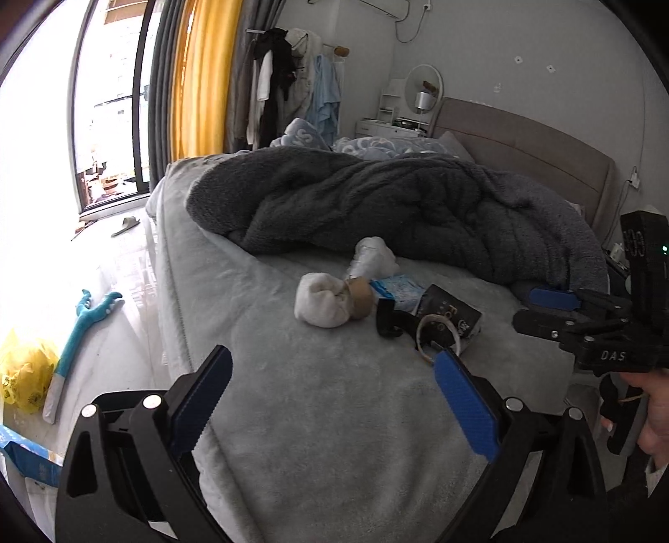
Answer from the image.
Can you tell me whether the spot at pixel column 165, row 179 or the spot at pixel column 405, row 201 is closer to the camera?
Should be the spot at pixel column 405, row 201.
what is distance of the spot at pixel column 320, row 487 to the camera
It's roughly 5.3 in from the lens.
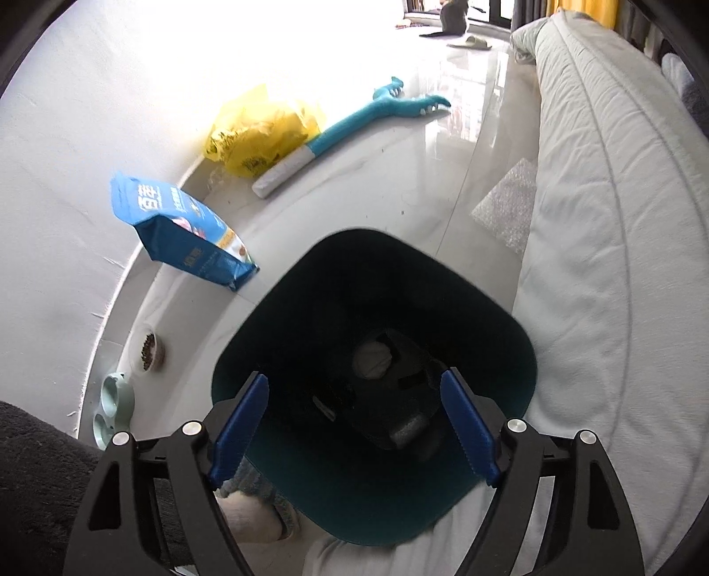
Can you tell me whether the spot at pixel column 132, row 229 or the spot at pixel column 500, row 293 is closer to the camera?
Should be the spot at pixel column 500, row 293.
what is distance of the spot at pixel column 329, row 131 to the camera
It's roughly 25.2 in from the lens.
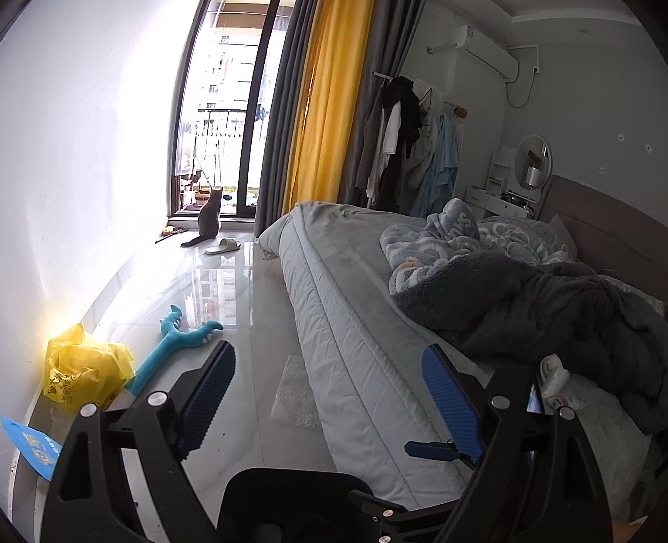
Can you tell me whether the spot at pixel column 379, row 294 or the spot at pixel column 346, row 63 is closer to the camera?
Should be the spot at pixel column 379, row 294.
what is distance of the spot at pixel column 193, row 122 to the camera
It's roughly 68.8 in from the lens.
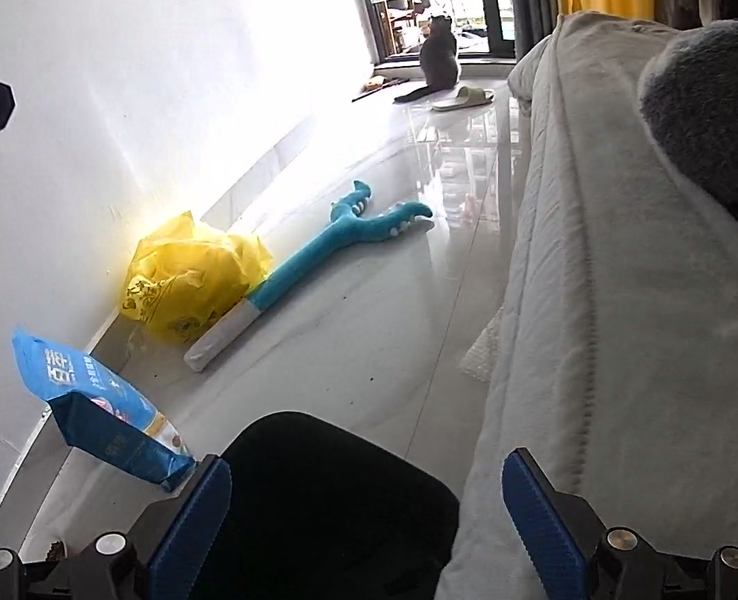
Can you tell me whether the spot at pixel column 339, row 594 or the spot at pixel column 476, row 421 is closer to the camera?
Should be the spot at pixel column 339, row 594.
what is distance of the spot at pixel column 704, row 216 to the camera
It's roughly 7.9 in from the lens.
